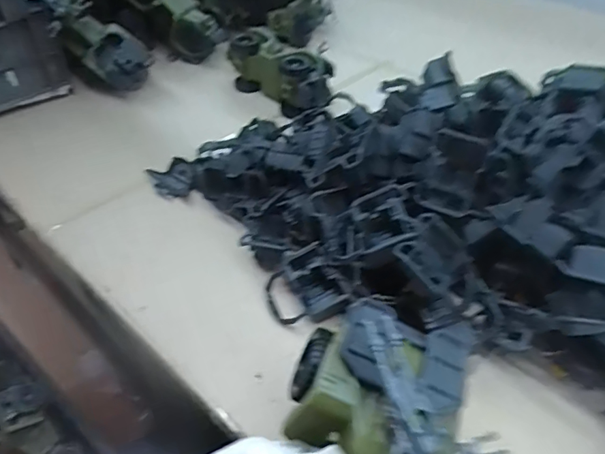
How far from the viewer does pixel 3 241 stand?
4.648ft

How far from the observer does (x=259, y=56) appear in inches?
28.01

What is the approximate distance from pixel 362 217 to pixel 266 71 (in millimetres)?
390

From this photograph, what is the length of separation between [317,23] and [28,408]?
0.825 m

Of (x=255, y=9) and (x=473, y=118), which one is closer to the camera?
(x=473, y=118)

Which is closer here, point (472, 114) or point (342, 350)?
point (342, 350)

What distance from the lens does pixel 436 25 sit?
134.4 cm

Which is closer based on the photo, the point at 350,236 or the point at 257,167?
the point at 350,236

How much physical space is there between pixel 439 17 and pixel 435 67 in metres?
1.069

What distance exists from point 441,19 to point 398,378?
4.485 feet

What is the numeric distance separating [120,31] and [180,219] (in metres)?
0.345

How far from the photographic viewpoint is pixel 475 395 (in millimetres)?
377

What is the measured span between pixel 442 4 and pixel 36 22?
1.123 m

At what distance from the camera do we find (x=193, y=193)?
22.33 inches

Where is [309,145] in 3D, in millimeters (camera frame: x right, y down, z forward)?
(8, -91, 533)

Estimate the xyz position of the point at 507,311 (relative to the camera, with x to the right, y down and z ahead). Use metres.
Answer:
(0.165, 0.068, 0.383)

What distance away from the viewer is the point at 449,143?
16.46 inches

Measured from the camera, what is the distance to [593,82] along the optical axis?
17.46 inches

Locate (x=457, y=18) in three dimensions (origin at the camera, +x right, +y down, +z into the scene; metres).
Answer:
(0.449, -0.605, 1.379)

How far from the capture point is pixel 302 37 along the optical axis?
87.4cm

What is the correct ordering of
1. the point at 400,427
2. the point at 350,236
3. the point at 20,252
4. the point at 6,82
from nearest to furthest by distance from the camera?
the point at 400,427 → the point at 350,236 → the point at 6,82 → the point at 20,252

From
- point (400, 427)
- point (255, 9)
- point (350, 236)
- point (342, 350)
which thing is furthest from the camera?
point (255, 9)

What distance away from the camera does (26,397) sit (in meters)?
0.706
